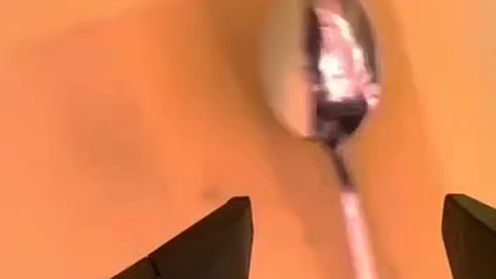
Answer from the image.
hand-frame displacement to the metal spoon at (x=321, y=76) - 0.9cm left; 2.8cm up; 2.9cm forward
